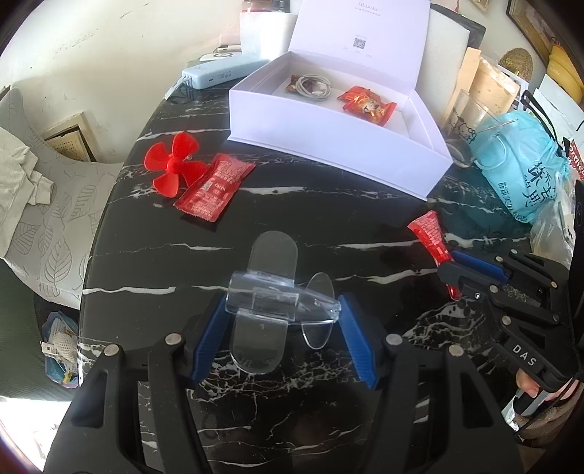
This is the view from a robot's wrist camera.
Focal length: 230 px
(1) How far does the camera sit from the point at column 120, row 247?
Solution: 14.5cm
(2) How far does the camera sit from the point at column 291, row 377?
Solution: 11.7cm
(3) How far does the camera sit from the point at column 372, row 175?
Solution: 20.8cm
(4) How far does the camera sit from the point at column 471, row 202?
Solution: 22.6cm
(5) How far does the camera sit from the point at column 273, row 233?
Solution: 12.5cm
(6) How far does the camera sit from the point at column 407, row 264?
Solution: 16.6cm
